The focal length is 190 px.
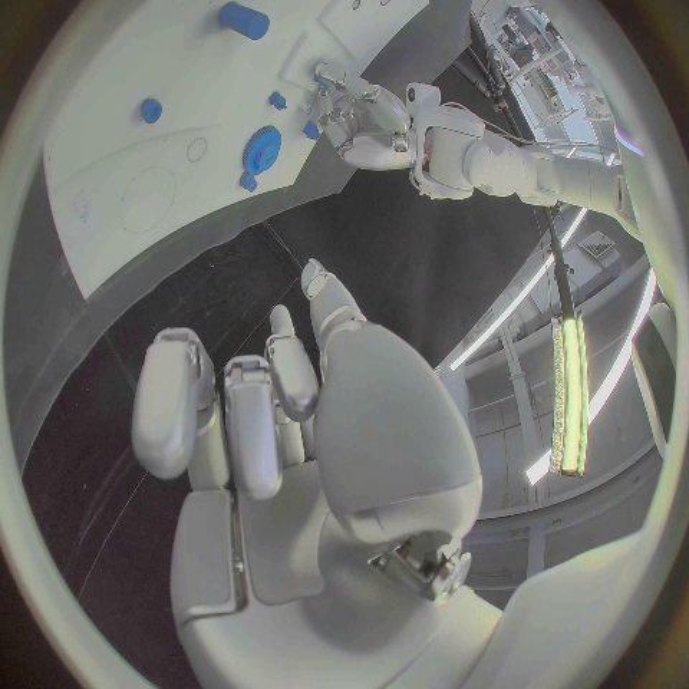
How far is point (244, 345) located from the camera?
0.80 m

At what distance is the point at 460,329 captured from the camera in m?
1.19

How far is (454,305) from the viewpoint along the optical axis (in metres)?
1.10

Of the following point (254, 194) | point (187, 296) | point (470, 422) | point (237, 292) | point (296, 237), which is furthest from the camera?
point (470, 422)

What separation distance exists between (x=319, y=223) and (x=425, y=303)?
73.0 centimetres

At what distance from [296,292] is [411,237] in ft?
2.15

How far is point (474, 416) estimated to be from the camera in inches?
97.65

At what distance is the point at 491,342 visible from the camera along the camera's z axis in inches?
95.62

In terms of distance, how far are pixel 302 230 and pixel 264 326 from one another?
452 millimetres

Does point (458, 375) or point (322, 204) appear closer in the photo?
point (322, 204)

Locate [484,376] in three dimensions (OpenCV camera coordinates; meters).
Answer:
(2.274, 0.408, 2.505)

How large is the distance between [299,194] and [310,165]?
0.09 metres

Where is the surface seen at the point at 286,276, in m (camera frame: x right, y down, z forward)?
(-0.278, -0.289, 0.983)

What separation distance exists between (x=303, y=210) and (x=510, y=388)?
3.16 meters

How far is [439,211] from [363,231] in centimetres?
41.4

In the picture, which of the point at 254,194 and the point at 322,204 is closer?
the point at 254,194

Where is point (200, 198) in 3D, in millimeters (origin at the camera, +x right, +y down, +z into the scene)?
(-173, -146, 179)

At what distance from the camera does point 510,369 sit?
1.95m

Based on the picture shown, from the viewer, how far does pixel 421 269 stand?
1011 mm

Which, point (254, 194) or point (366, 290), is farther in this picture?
point (366, 290)

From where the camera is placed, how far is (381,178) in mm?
772

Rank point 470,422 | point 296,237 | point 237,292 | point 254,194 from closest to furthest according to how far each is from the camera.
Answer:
1. point 254,194
2. point 237,292
3. point 296,237
4. point 470,422

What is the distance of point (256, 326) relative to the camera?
0.84 metres
